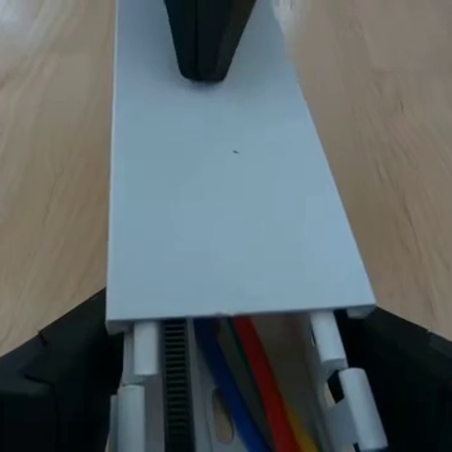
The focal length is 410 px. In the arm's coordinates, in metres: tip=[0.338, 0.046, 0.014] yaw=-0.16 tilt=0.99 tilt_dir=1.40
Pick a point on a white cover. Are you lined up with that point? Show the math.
White cover: pixel (227, 188)
Spot straight below the gripper: (225, 300)
Error right in the image ≈ -0.002 m
Error up in the image ≈ 0.011 m
Image right, in the arm's axes = (cos(yaw), sin(yaw)) = (cos(-0.16), sin(-0.16)) = (0.987, -0.159)
Image up, in the arm's axes = (-sin(yaw), cos(yaw)) = (0.159, 0.987)
Move = error right × image right + error up × image up = -0.002 × (0.987, -0.159) + 0.011 × (0.159, 0.987) = (0.000, 0.011) m
Goal = tip + move = (0.338, 0.046) + (0.000, 0.011) = (0.338, 0.057) m
Distance to move = √(0.000² + 0.011²) = 0.011 m
Lined up (within 0.02 m)? 0.011 < 0.02, so yes
